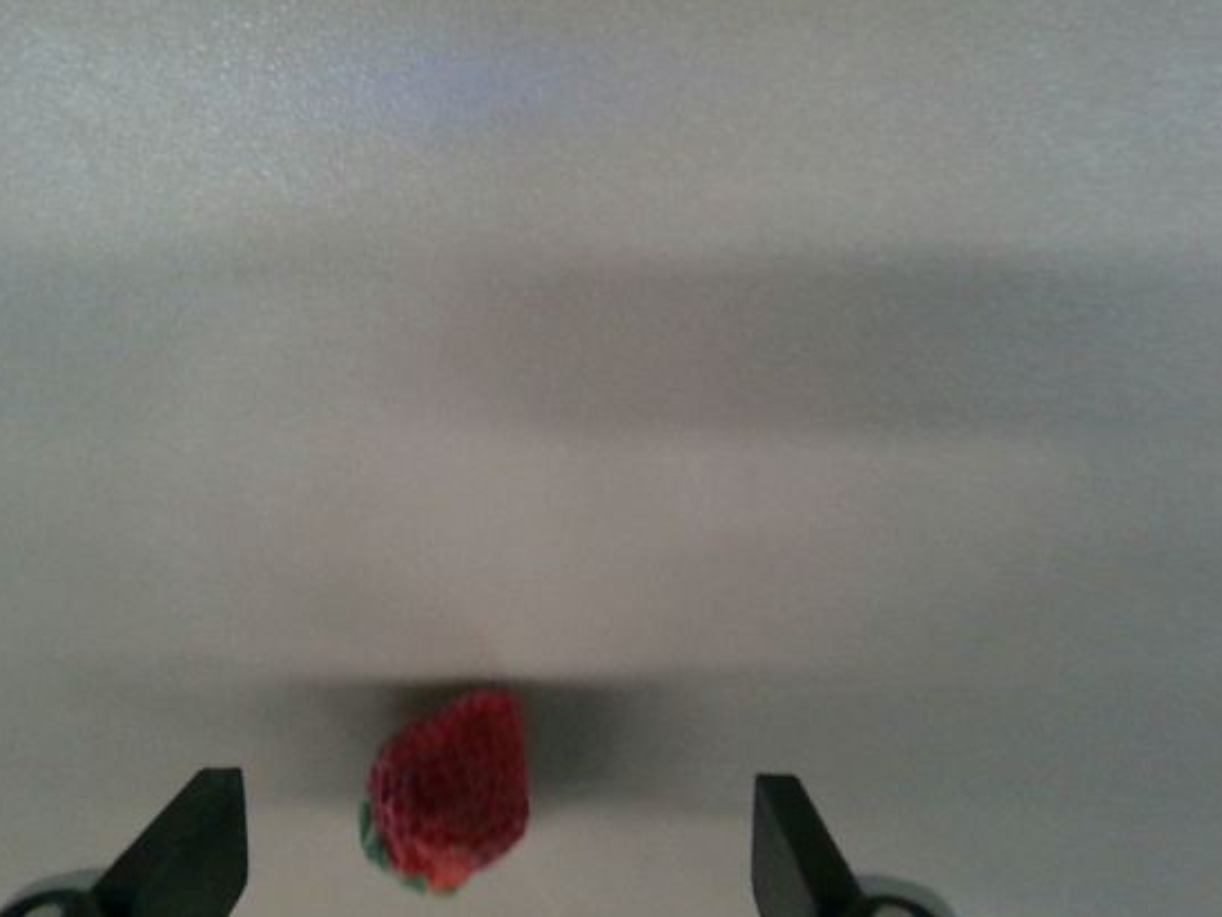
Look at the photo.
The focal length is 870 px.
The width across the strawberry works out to 3.1 cm.
